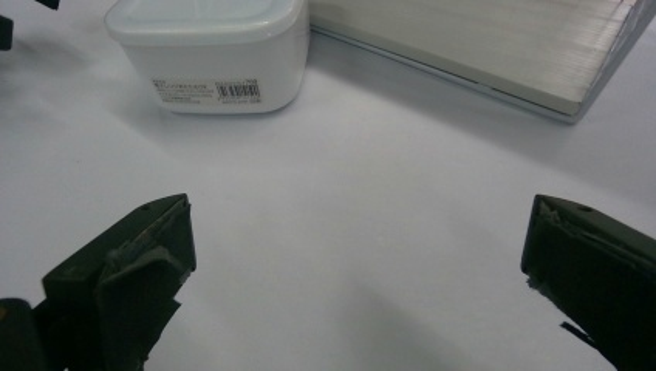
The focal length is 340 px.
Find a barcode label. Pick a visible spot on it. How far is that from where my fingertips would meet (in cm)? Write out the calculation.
Where the fingertips would meet: at (354, 204), depth ~ 11.2 cm
Barcode label: at (181, 91), depth ~ 21.1 cm
Forward = object depth - fingertip depth = 21.1 - 11.2 = 9.9 cm
Right of the fingertips ~ -10.1 cm
Down from the fingertips ~ -6.5 cm
Total distance = sqrt(forward**2 + right**2 + down**2) = sqrt(9.9**2 + (-10.1)**2 + (-6.5)**2) = 15.6 cm
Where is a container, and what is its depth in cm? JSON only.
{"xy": [217, 50], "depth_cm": 18.6}
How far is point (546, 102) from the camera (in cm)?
20.8
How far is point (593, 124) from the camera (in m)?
0.207
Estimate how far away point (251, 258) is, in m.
0.166
